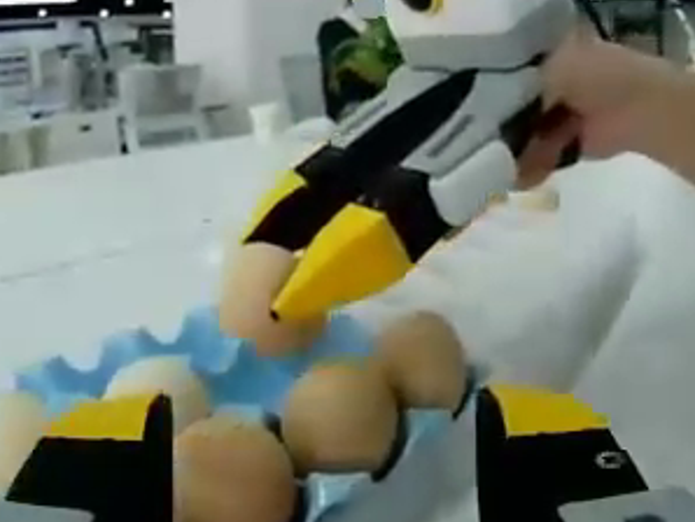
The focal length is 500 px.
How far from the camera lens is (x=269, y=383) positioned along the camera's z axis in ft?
0.694

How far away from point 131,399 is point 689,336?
301 mm

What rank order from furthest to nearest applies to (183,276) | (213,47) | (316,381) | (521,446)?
(213,47) > (183,276) > (316,381) > (521,446)

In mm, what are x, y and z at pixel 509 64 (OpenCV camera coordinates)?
(68, -78, 183)

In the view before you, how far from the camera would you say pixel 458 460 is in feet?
0.637

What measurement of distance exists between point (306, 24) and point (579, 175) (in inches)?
127.43

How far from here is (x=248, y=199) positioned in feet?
2.057

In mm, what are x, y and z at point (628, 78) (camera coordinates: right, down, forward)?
(136, -80, 198)

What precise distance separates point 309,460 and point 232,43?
11.487 feet

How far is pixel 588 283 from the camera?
0.286m

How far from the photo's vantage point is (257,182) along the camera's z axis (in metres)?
0.707

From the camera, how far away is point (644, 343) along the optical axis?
10.11 inches

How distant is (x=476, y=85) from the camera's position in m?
0.192

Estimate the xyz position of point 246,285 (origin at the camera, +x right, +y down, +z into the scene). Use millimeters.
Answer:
(-36, 9, 177)

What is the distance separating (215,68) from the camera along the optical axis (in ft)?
10.998

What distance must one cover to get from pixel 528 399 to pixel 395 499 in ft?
0.316

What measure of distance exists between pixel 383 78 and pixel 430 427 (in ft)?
2.612

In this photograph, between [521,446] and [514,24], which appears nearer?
[521,446]

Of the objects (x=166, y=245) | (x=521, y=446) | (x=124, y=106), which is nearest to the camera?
(x=521, y=446)

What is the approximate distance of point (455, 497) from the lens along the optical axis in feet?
0.576

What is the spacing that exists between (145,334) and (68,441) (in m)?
0.165

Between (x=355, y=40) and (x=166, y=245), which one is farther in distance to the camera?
(x=355, y=40)
